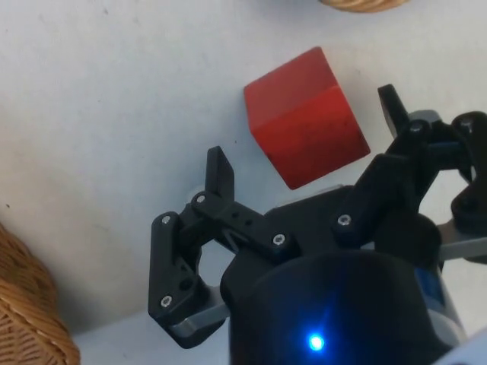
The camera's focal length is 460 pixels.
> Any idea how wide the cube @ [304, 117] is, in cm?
Approximately 4.8 cm
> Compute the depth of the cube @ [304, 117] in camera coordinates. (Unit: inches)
Approximately 9.1 in
